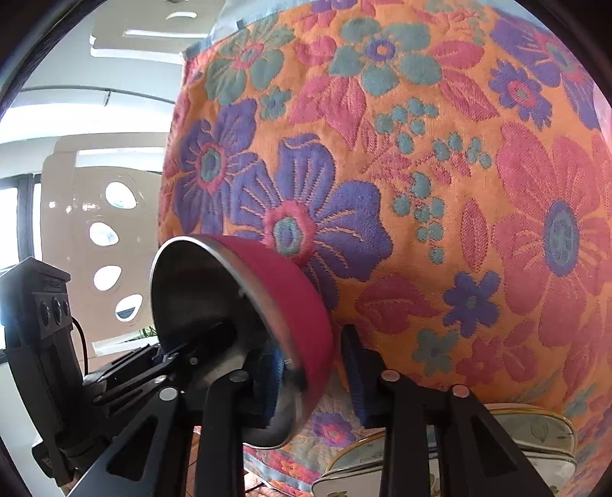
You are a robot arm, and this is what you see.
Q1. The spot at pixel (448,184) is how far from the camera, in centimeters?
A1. ~8.7cm.

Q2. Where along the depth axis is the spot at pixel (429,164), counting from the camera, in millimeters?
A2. ~90mm.

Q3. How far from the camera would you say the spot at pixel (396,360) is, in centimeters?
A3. ~11.3cm.

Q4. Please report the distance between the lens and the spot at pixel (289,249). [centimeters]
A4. ~13.5cm.

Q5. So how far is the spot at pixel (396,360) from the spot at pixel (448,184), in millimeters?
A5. ~91mm.

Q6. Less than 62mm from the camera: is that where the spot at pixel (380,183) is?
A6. No.

